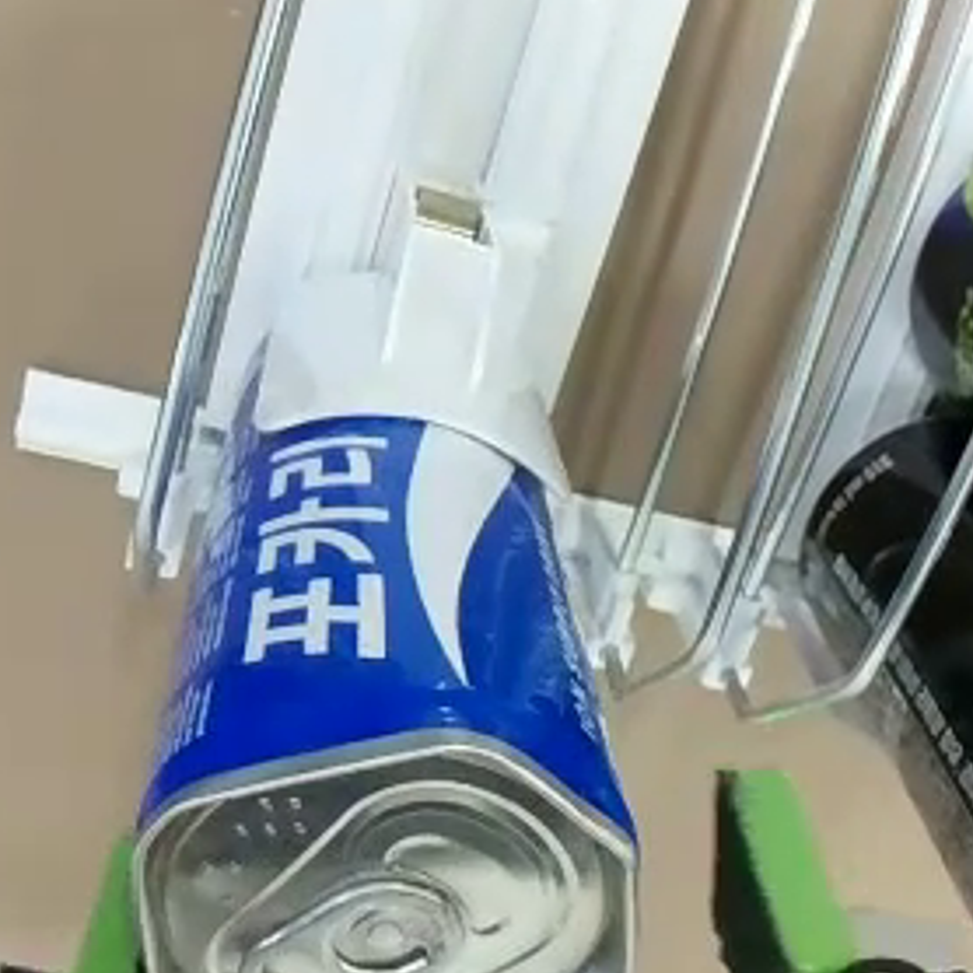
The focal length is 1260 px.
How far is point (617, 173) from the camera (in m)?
0.22
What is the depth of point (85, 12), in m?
0.21
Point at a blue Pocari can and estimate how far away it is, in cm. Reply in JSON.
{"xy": [386, 852], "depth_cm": 11.4}
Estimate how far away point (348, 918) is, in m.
0.12
